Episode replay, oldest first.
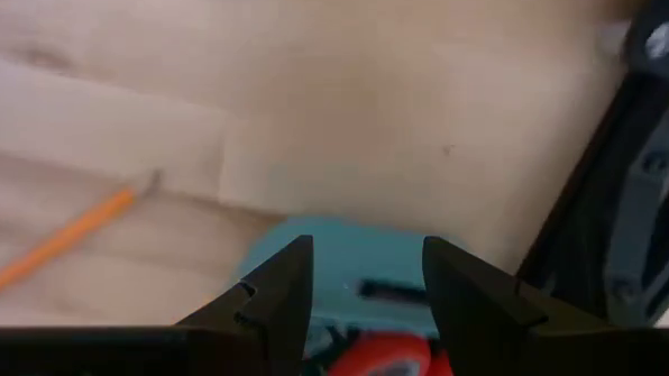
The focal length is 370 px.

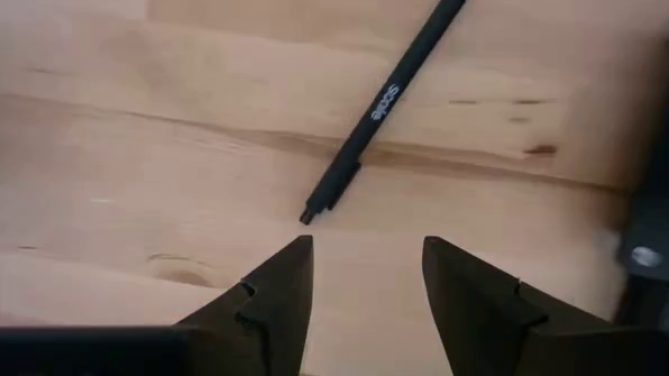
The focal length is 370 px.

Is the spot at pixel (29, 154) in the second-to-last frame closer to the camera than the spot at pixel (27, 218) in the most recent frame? yes
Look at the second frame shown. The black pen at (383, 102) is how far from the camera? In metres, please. 0.178
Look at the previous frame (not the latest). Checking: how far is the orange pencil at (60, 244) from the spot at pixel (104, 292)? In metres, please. 0.035
